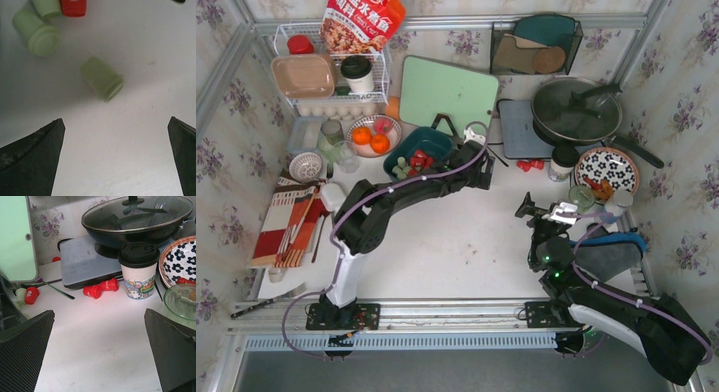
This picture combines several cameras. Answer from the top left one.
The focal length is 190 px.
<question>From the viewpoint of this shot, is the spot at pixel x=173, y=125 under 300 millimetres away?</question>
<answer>Yes.</answer>
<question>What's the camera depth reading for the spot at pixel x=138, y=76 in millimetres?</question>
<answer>210 millimetres.</answer>
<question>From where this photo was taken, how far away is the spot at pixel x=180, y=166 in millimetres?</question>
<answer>120 millimetres.</answer>
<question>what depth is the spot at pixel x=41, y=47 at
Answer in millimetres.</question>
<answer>192 millimetres.</answer>
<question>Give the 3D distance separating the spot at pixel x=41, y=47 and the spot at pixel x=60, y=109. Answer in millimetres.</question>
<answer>68 millimetres.</answer>
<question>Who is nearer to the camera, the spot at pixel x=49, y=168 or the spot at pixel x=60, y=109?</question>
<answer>The spot at pixel x=49, y=168.</answer>
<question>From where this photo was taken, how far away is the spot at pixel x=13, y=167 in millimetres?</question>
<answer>75 millimetres.</answer>
